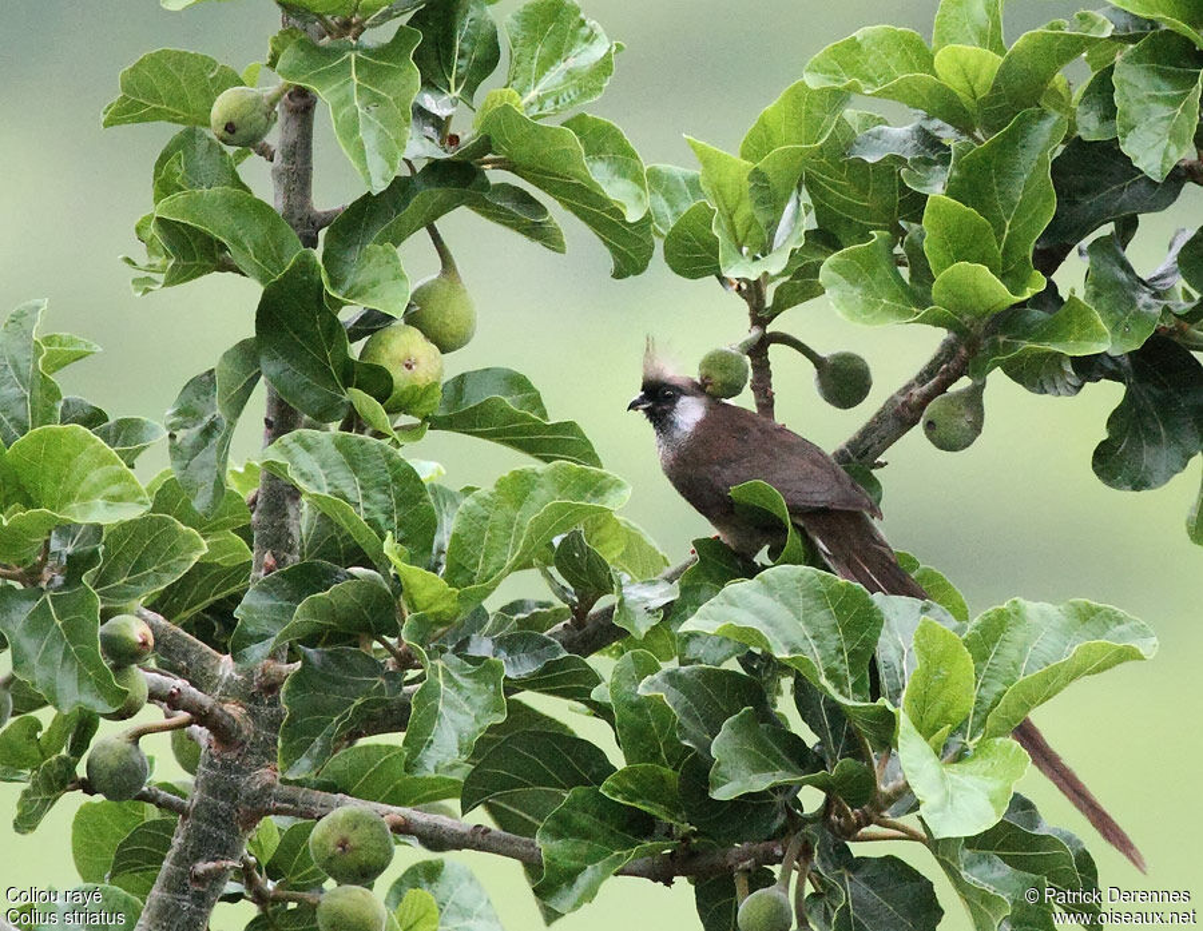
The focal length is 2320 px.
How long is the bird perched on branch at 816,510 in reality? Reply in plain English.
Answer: Maybe 37.7 centimetres.
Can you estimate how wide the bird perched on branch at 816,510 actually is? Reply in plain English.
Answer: About 6.8 centimetres.
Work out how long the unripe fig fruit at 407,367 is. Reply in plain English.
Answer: Around 4.1 centimetres, longest side.
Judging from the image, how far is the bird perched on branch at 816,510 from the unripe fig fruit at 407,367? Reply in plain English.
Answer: Straight line: 31.2 centimetres.
